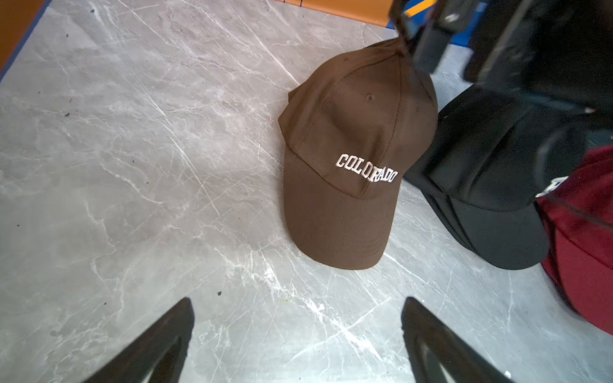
Question: To aim straight at the brown caps at 348,149, how far up or down in the gripper frame should the gripper travel in cm?
Answer: up: 1.8 centimeters

Question: How far does the arm still need to advance before the fingertips are even with the brown caps at 348,149 in cm?
Answer: 16.4 centimeters

Question: Where is the brown caps at 348,149 left-right relative to the gripper fingers, and how far in cm?
Answer: right: 5.3 centimeters

Question: How far to the left or right of where the gripper is pointing is the black caps at 481,166 in cm?
Answer: right: 22.5 centimeters

Question: What is the projected distance from the fingertips to the black caps at 481,166 along the approach direction in cm?
Answer: 18.6 centimeters

